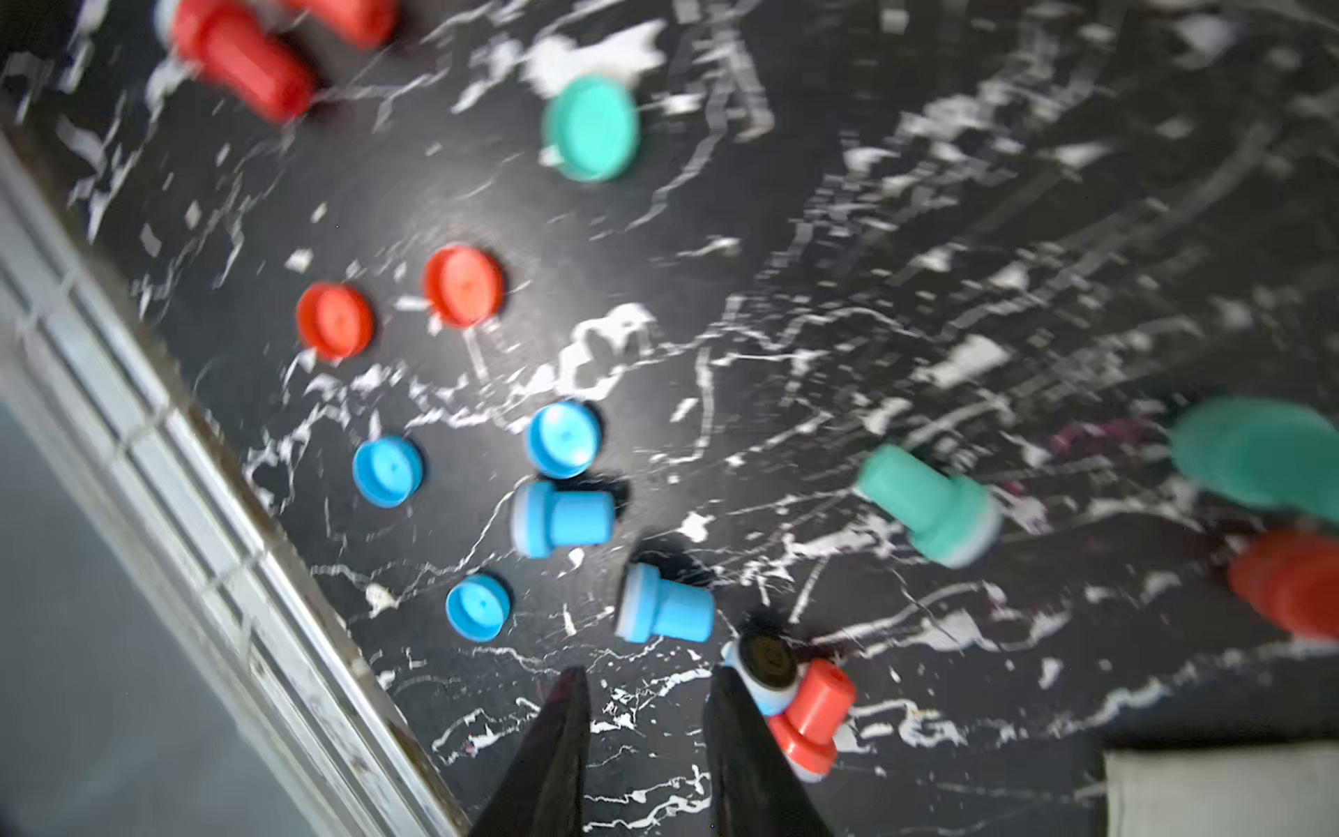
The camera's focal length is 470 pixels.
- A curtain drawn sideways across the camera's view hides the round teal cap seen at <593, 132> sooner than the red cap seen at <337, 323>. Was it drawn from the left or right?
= right
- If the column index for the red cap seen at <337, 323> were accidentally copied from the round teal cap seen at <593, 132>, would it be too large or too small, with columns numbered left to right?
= too large
